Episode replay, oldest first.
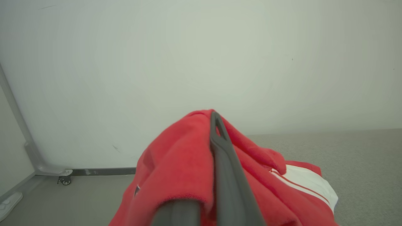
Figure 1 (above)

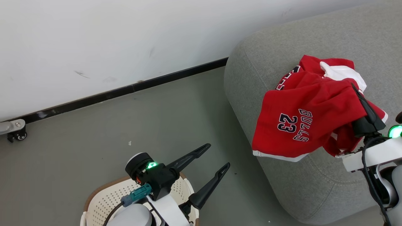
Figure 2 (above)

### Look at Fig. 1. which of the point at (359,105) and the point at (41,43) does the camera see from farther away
point at (359,105)

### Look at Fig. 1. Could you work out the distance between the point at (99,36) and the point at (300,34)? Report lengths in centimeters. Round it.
78

